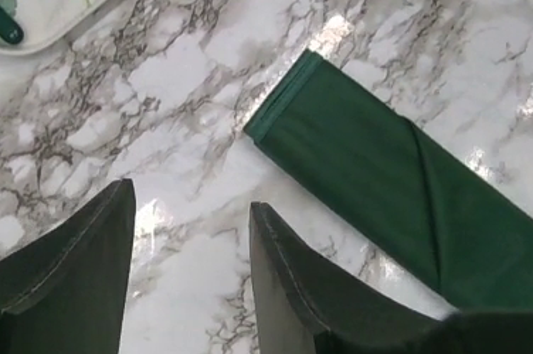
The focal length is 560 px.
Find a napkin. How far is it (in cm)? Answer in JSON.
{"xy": [356, 153], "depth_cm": 36.7}
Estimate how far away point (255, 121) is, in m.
0.370
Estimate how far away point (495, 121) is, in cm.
39.6
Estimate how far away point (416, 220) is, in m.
0.364
